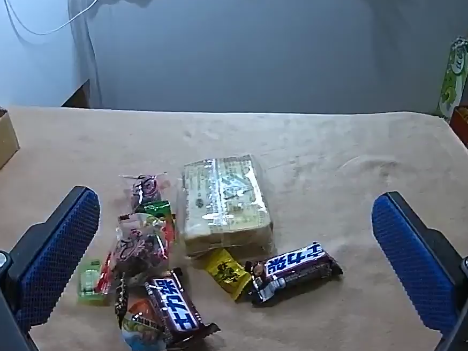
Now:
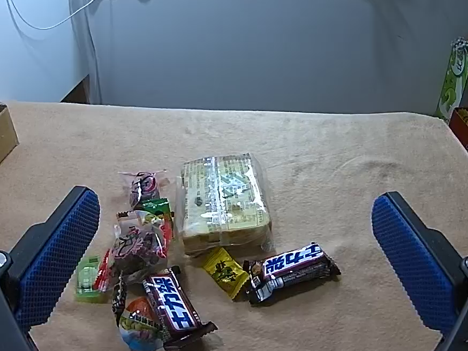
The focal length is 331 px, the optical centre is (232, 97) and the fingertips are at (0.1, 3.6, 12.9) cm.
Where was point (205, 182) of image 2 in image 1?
[206, 184]
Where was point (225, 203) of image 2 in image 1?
[226, 204]
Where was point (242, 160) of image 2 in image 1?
[243, 162]
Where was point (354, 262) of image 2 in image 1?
[356, 262]
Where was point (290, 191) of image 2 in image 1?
[291, 191]
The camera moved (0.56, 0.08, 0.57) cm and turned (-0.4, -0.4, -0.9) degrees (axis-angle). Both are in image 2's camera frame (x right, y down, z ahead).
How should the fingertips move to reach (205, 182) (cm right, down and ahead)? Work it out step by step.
Same point in image 1: (206, 184)
Lens distortion: small
With the camera's turn undone = (206, 184) rotated by (0.4, 0.4, 0.9) degrees = (207, 181)
Parallax in x = 207 − 205 = 2 px, too small to triangulate
Depth ≈ 31.7 cm
Right of the camera ≈ -2.6 cm
Down from the camera ≈ 8.4 cm
Offset = (right, down, depth) − fingertips = (-2.6, 8.4, 31.7) − (0.1, 3.6, 12.9) = (-2.7, 4.8, 18.8) cm
If I closed now, would that point be between the fingertips? no
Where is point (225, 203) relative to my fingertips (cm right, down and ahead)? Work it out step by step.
Same point in image 1: (226, 204)
Lens distortion: small
With the camera's turn undone = (226, 204) rotated by (0.4, 0.4, 0.9) degrees = (227, 201)
Parallax in x = 227 − 225 = 2 px, too small to triangulate
Depth ≈ 29.3 cm
Right of the camera ≈ -0.7 cm
Down from the camera ≈ 9.7 cm
Offset = (right, down, depth) − fingertips = (-0.7, 9.7, 29.3) − (0.1, 3.6, 12.9) = (-0.8, 6.1, 16.4) cm
If I closed now, would that point be between the fingertips? no
